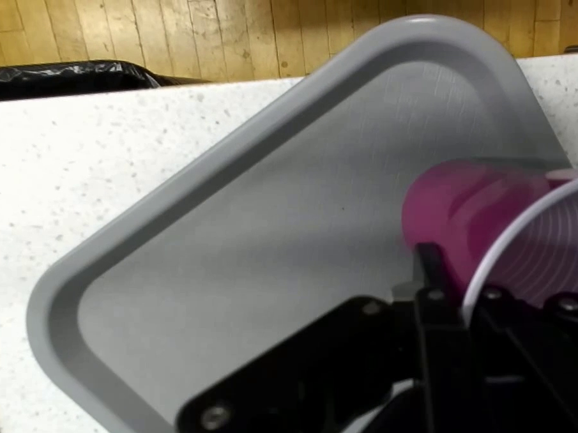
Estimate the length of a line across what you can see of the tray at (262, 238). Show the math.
Actual size ≈ 30.2 cm
Edge pixels: (69, 395), (515, 63)
Apparent size = √((515 - 69)² + (395 - 63)²) = 556 px
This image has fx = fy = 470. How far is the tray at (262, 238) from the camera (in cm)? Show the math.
Distance = focal length · actual size / apparent size = 470 · 30.2 / 556 = 25.5 cm
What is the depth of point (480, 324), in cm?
12.2
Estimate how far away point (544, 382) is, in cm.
8.6
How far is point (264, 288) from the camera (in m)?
0.271
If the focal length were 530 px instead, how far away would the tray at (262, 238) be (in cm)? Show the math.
Distance = focal length · actual size / apparent size = 530 · 30.2 / 556 = 28.8 cm
